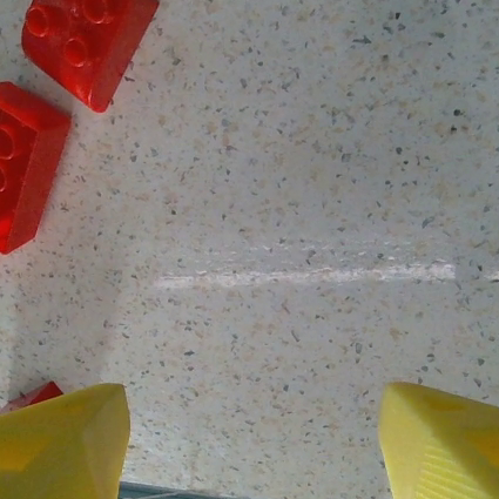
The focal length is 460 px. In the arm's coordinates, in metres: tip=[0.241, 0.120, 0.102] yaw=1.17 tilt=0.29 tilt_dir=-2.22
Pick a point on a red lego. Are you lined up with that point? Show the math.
Red lego: at (88, 15)
Spot straight below the gripper: (320, 235)
Error right in the picture ≈ -0.073 m
Error up in the picture ≈ 0.078 m
Picture right, in the arm's axes = (cos(yaw), sin(yaw)) = (cos(1.17), sin(1.17)) = (0.390, 0.921)
Picture up, in the arm's axes = (-sin(yaw), cos(yaw)) = (-0.921, 0.390)
Move = error right × picture right + error up × picture up = -0.073 × (0.390, 0.921) + 0.078 × (-0.921, 0.390) = (-0.100, -0.037) m
New position = tip + move = (0.241, 0.120) + (-0.100, -0.037) = (0.141, 0.083) m
Distance to move = √((-0.100)² + (-0.037)²) = 0.107 m
Lined up (within 0.02 m)? 0.107 ≥ 0.02, so no
